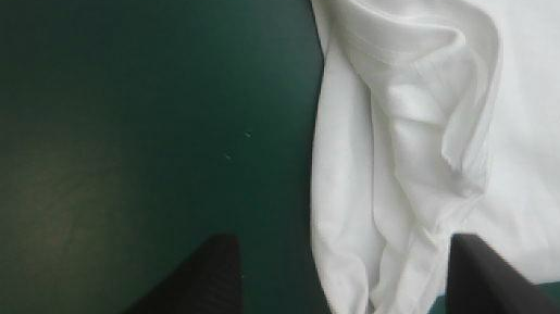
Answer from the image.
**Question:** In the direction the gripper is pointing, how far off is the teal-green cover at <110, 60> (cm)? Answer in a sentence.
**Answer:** The gripper's remaining advance to be level with the teal-green cover at <110, 60> is 12.9 centimetres.

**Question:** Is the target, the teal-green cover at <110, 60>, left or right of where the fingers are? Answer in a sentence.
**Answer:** The side of the gripper that the teal-green cover at <110, 60> is on is the left.

